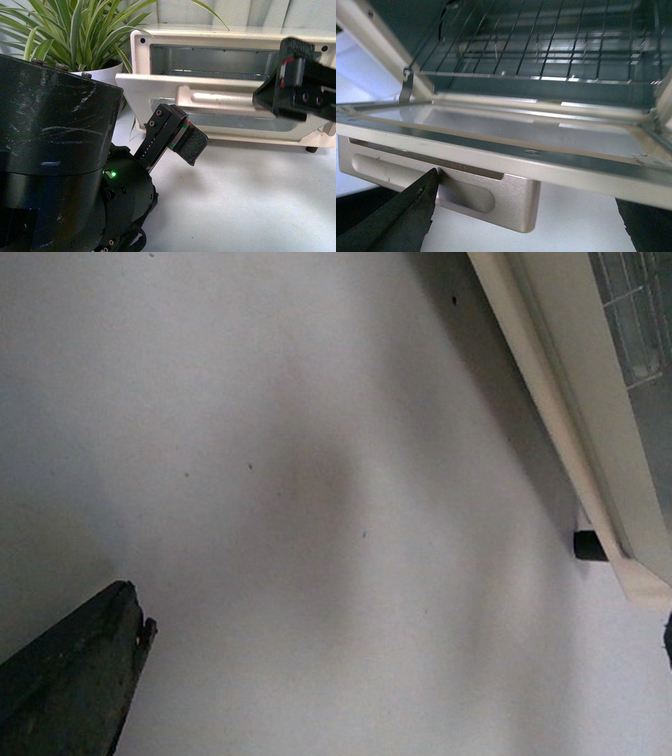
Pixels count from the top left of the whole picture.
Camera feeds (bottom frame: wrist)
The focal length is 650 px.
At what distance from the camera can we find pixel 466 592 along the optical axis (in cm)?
23.7

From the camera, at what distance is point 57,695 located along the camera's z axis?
74mm

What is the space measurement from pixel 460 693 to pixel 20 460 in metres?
0.177

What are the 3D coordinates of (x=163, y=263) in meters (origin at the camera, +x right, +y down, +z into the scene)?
(-0.032, -0.044, 0.118)

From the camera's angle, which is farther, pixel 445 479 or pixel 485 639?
pixel 485 639

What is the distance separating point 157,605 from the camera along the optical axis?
0.371 feet

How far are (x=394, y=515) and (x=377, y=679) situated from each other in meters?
0.047

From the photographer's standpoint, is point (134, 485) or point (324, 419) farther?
point (324, 419)

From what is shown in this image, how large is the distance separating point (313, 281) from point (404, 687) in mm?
118

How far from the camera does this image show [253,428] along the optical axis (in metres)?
0.138

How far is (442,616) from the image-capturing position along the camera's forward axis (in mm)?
218

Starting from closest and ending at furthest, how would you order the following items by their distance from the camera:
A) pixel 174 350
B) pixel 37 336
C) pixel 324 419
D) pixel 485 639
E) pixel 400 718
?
pixel 37 336 → pixel 174 350 → pixel 324 419 → pixel 400 718 → pixel 485 639

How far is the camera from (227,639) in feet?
0.422

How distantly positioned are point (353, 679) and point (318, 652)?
0.74 inches

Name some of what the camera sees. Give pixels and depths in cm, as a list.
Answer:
- white table (226,339): 13.2 cm

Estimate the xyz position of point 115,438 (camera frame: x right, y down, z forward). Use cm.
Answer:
(-3.7, -1.1, 10.8)

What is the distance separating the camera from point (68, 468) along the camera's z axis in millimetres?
100

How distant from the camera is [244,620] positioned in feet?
0.436
